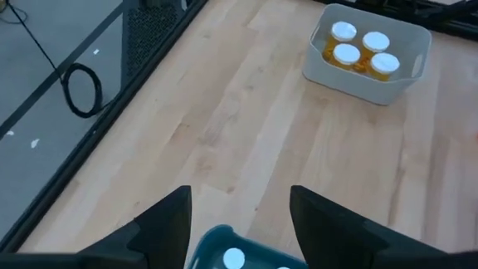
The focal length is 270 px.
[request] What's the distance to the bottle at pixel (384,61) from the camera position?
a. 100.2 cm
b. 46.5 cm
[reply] b. 46.5 cm
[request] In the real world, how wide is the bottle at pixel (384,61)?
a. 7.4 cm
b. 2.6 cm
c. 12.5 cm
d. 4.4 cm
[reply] d. 4.4 cm
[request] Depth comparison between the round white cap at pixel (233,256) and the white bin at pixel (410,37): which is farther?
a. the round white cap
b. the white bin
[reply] b. the white bin
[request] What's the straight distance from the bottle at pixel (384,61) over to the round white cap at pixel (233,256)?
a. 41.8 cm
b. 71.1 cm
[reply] a. 41.8 cm
